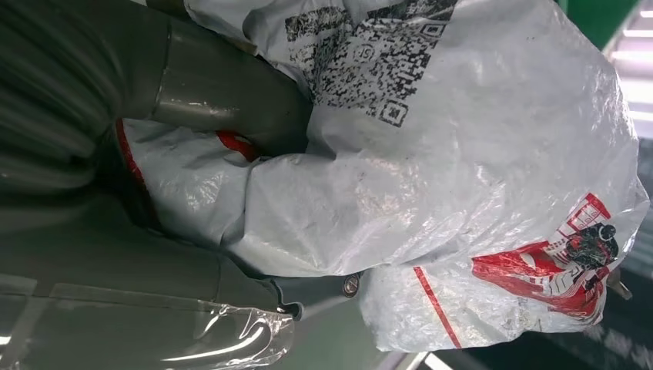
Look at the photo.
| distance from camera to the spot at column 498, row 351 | 266 mm. |
